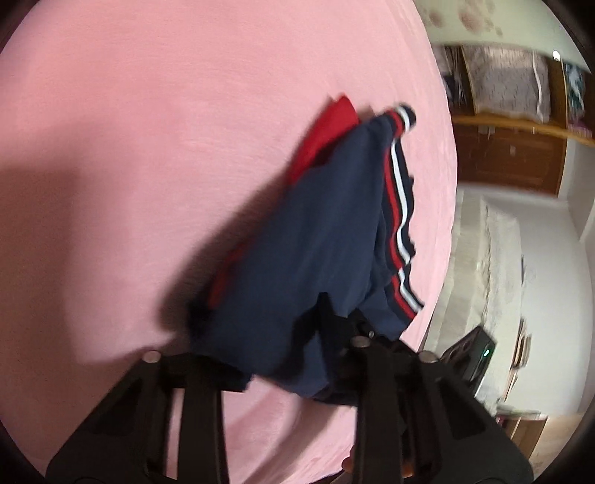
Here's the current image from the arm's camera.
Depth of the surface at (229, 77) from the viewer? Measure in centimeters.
about 9 centimeters
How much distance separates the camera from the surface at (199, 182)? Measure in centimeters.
about 9 centimeters
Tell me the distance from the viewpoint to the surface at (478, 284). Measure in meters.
about 1.40 meters
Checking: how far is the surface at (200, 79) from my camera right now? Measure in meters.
about 0.08 meters
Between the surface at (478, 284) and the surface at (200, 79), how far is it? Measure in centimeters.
about 211 centimeters
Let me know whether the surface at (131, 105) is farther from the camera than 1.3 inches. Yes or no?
yes
